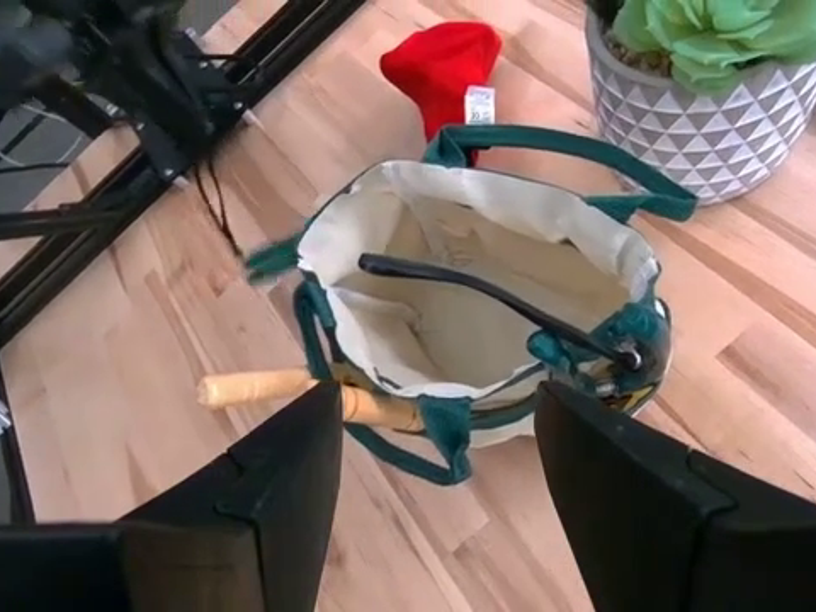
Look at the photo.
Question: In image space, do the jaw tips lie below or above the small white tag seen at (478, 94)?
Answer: below

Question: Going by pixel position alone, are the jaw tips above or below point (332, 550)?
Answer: above

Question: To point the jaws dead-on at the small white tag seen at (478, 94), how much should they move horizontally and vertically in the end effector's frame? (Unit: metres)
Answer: right by 0.051 m, up by 0.060 m

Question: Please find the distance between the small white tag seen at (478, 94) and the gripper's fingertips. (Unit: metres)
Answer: 0.363 m

